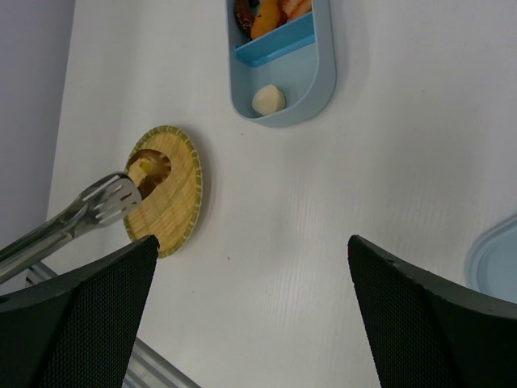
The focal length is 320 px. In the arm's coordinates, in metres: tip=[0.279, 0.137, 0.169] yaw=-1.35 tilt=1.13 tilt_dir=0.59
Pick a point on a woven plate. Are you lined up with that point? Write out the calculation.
Woven plate: at (174, 222)
Going straight down, the gripper lands at: (364, 239)
Offset right in the picture ≈ -0.246 m
Offset up in the picture ≈ 0.020 m
Picture right, in the arm's axes = (cos(yaw), sin(yaw)) = (cos(-1.35), sin(-1.35)) = (0.219, -0.976)
Picture up, in the arm's axes = (-sin(yaw), cos(yaw)) = (0.976, 0.219)
Move = offset right × picture right + offset up × picture up = -0.246 × (0.219, -0.976) + 0.020 × (0.976, 0.219) = (-0.034, 0.244) m
Goal = tip + move = (0.279, 0.137) + (-0.034, 0.244) = (0.245, 0.381) m
Length of the move = √((-0.034)² + 0.244²) = 0.246 m
Lined up (within 0.02 m)? 0.246 ≥ 0.02, so no
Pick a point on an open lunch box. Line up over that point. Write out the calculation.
Open lunch box: at (322, 77)
Going straight down, the gripper lands at: (364, 239)
Offset right in the picture ≈ -0.018 m
Offset up in the picture ≈ 0.138 m
Picture right, in the arm's axes = (cos(yaw), sin(yaw)) = (cos(-1.35), sin(-1.35)) = (0.219, -0.976)
Picture up, in the arm's axes = (-sin(yaw), cos(yaw)) = (0.976, 0.219)
Move = offset right × picture right + offset up × picture up = -0.018 × (0.219, -0.976) + 0.138 × (0.976, 0.219) = (0.131, 0.048) m
Goal = tip + move = (0.279, 0.137) + (0.131, 0.048) = (0.410, 0.185) m
Length of the move = √(0.131² + 0.048²) = 0.140 m
Lined up before the move (within 0.02 m)? 0.140 ≥ 0.02, so no
